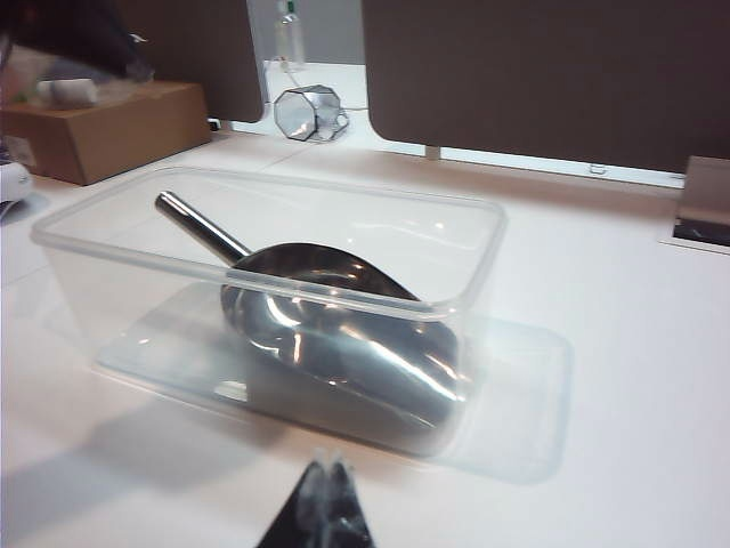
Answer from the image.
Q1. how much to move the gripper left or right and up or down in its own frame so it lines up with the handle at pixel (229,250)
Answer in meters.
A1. Move the gripper 0.099 meters left and 0.100 meters down.

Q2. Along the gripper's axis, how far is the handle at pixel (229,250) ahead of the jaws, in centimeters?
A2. About 26.3 centimeters.

